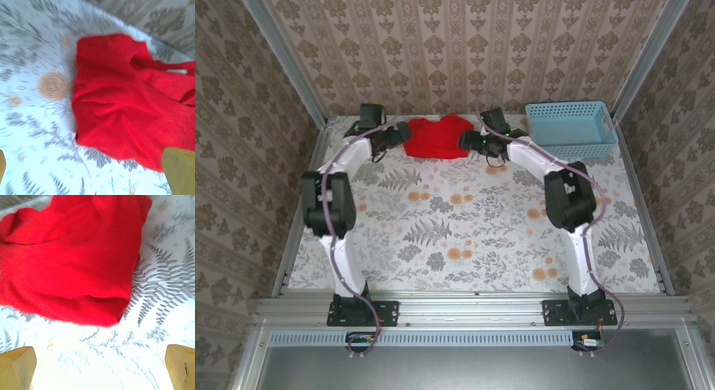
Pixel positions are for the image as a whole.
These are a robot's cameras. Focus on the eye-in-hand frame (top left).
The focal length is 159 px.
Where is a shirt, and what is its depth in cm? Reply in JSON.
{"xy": [131, 105], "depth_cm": 19.2}
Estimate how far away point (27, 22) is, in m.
0.215
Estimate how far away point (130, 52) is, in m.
0.199
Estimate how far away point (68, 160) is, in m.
0.203
